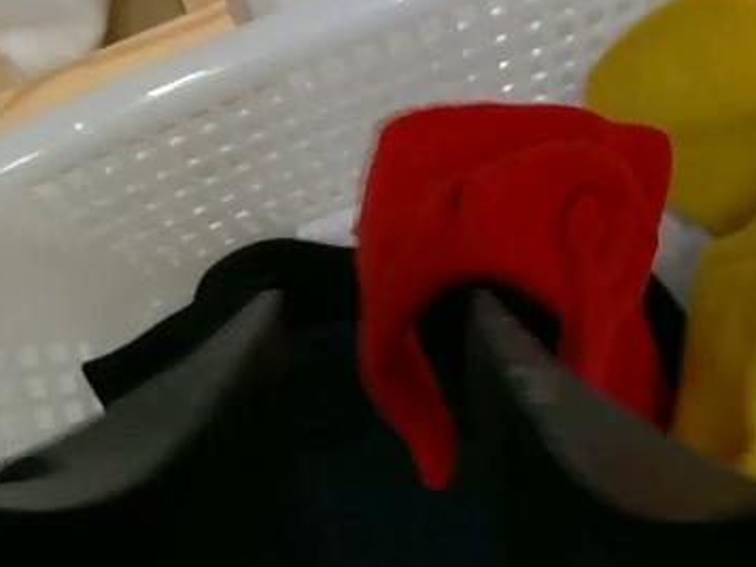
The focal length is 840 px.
Suppose the lens faces south horizontally: is the red sock near (538, 200) more to the west or east of the image centre?
1: west
2: east
Answer:
1
To centre the red sock near (538, 200) in the photo, should the camera be panned left or right?
1: left
2: right
Answer:
2
